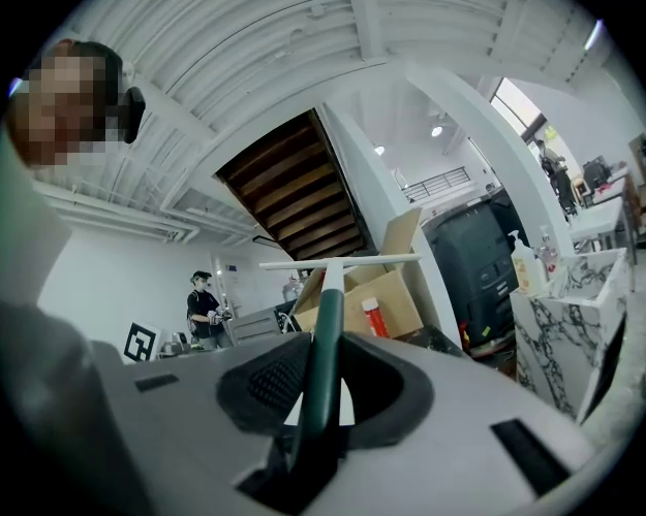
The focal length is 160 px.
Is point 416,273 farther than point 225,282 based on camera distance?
No

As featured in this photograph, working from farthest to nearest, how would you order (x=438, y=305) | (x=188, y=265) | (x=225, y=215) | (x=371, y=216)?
(x=225, y=215) > (x=188, y=265) > (x=371, y=216) > (x=438, y=305)

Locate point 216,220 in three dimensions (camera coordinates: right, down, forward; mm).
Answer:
(-1683, -590, 2149)

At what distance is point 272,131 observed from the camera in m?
1.410

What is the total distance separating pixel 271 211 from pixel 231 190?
1.960 feet

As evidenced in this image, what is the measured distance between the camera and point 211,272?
7.996 ft

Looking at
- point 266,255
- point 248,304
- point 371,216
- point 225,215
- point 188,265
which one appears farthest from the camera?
point 266,255

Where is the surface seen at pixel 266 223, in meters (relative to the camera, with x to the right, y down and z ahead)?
(-0.830, -0.503, 2.166)

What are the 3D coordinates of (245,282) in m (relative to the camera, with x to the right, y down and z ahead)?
(-1.657, 0.523, 3.118)

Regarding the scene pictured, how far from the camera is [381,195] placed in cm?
95.5

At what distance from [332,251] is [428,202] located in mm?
4594

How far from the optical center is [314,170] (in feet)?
5.773

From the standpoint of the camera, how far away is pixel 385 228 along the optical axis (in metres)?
1.326

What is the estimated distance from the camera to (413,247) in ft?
2.563

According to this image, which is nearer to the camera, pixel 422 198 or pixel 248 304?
pixel 248 304

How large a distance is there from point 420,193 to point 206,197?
625.9 cm

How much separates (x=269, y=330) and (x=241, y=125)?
1718 millimetres

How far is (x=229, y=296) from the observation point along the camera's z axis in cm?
261.3

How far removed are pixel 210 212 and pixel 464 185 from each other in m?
7.646

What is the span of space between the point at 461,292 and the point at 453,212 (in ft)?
1.700

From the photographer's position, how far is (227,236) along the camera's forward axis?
9.616ft

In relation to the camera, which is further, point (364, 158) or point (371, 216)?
point (371, 216)

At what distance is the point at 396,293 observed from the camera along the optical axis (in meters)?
0.579
